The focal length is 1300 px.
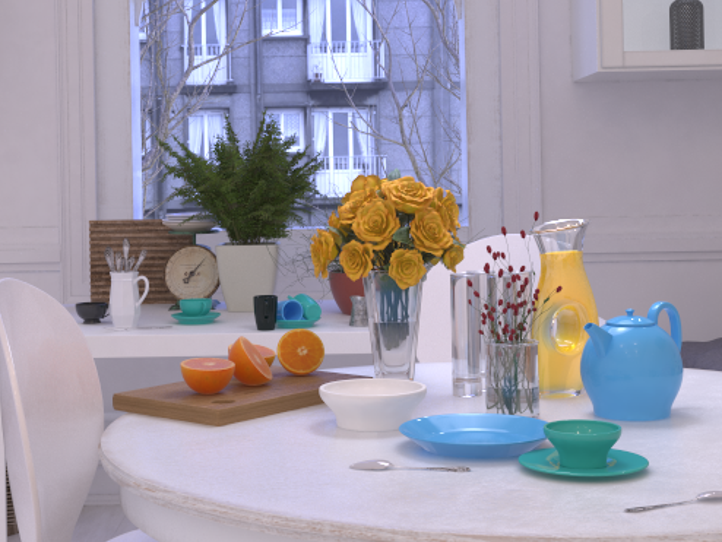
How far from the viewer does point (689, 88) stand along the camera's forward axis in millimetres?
3900

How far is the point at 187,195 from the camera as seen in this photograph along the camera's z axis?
10.9 ft

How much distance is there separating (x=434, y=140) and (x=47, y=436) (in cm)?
558

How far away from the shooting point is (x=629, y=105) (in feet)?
12.8

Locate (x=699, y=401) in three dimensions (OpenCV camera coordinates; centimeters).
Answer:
(50, 19, 195)

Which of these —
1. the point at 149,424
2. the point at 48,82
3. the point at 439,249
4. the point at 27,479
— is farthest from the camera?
the point at 48,82

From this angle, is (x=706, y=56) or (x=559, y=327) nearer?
(x=559, y=327)

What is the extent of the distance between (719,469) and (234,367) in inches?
28.4

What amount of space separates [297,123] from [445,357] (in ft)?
15.2

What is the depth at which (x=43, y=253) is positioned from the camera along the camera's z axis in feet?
12.7

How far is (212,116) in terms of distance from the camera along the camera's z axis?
7.20 m

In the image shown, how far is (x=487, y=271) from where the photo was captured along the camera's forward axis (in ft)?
5.74

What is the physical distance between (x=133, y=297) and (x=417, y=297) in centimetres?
121

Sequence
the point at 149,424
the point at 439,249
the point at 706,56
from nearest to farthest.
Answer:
the point at 149,424 → the point at 439,249 → the point at 706,56

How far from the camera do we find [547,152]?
154 inches

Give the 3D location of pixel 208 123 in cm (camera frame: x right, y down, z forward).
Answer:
(-86, -83, 720)

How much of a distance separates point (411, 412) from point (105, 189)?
2.36 meters

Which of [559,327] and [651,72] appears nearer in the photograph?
[559,327]

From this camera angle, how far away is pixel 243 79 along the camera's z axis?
7.18m

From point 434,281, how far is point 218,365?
3.02ft

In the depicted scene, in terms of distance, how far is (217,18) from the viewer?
7157mm

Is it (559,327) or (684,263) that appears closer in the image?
(559,327)

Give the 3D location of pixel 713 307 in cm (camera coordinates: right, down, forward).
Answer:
(106, 11, 395)
